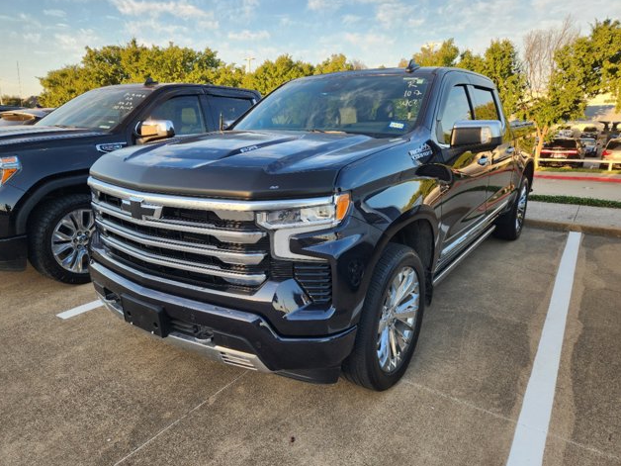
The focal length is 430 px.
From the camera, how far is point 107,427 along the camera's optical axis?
229 centimetres

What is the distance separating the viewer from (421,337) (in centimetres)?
321

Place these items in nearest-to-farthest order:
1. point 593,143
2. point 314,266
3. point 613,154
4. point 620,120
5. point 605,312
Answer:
1. point 314,266
2. point 605,312
3. point 613,154
4. point 593,143
5. point 620,120

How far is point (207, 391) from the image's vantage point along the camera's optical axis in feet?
8.50

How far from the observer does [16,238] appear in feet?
11.8

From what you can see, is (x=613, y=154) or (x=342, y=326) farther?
(x=613, y=154)

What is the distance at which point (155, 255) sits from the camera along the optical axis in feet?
7.34

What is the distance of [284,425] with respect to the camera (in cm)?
231

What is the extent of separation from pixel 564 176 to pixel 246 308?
629 inches

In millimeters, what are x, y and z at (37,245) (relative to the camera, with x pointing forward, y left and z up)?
(3783, 2387, -112)

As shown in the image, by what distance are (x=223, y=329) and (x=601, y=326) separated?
299 cm

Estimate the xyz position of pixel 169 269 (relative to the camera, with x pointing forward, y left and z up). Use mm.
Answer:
(2246, 729, -189)

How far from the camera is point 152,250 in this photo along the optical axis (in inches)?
89.6

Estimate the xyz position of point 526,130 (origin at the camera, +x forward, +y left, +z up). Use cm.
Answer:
(625, -310, 147)

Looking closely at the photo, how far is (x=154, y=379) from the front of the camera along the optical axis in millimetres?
2707

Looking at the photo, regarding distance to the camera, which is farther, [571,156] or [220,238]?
[571,156]

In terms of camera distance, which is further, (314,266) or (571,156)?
(571,156)

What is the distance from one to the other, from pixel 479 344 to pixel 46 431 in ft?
8.97

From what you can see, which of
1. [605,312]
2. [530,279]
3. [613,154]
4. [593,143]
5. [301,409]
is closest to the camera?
[301,409]

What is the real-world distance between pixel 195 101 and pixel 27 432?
400 centimetres

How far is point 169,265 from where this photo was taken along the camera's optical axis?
217cm

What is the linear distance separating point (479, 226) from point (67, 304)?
12.3ft

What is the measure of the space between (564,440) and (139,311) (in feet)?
7.38
